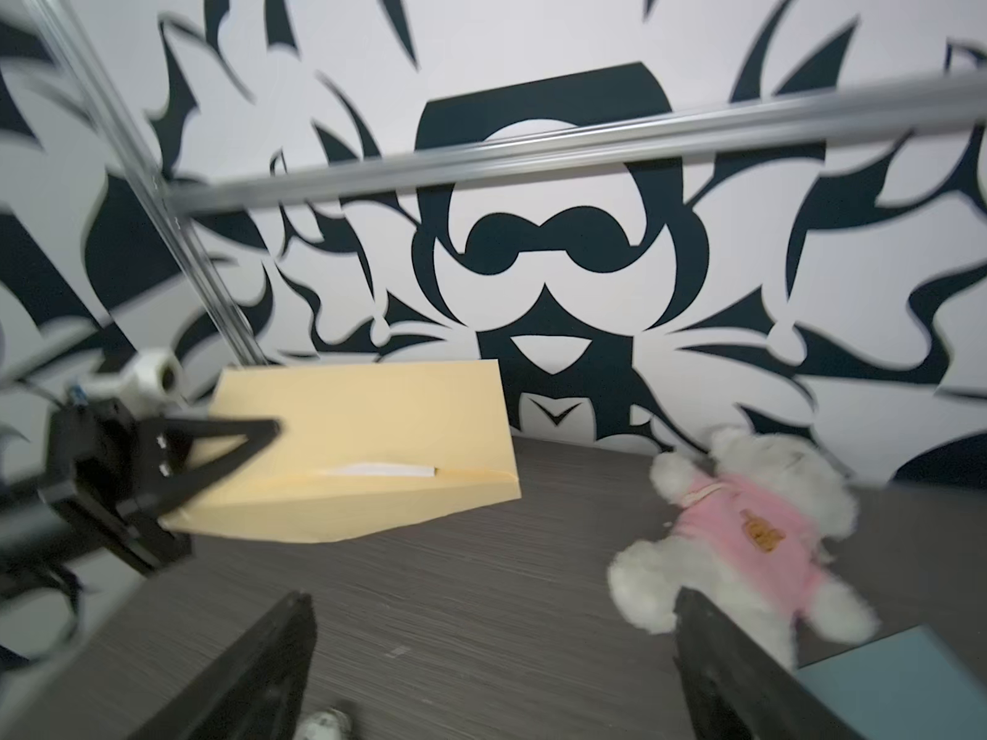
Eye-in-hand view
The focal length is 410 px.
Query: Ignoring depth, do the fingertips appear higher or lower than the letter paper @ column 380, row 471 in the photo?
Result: Lower.
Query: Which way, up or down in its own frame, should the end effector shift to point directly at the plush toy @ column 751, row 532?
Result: Down.
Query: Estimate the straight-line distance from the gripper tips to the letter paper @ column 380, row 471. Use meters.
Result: Roughly 0.177 meters.
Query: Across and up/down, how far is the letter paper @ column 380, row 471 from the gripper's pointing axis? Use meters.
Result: Left 0.077 meters, then down 0.076 meters.
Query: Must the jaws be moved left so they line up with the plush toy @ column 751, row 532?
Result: No
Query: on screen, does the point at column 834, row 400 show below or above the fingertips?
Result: Above.
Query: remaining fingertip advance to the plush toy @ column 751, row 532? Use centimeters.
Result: About 24.1 centimeters.
